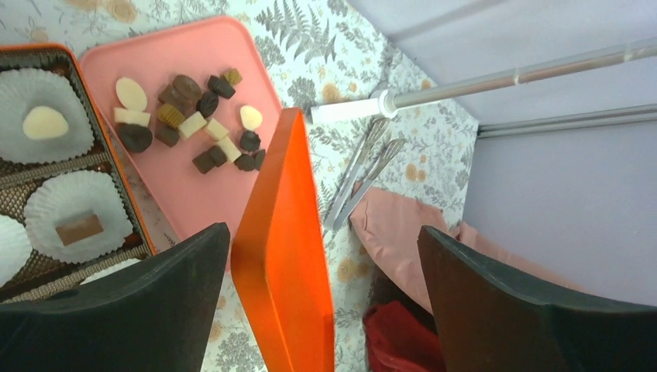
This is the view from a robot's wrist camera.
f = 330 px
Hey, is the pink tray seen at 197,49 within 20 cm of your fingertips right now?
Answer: no
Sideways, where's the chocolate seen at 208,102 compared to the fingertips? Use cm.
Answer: Something like 15.5 cm left.
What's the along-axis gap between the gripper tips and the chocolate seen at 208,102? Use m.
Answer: It's 0.280 m.
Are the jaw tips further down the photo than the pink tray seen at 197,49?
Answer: Yes.
